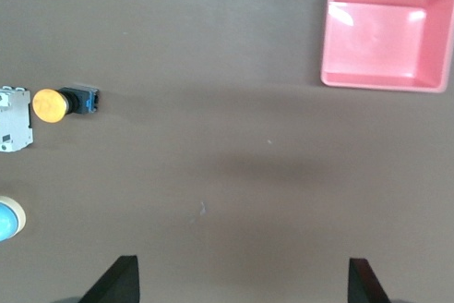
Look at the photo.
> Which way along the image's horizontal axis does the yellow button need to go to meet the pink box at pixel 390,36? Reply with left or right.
Right
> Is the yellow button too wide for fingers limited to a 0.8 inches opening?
Yes
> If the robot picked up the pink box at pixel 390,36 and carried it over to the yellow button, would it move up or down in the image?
Down
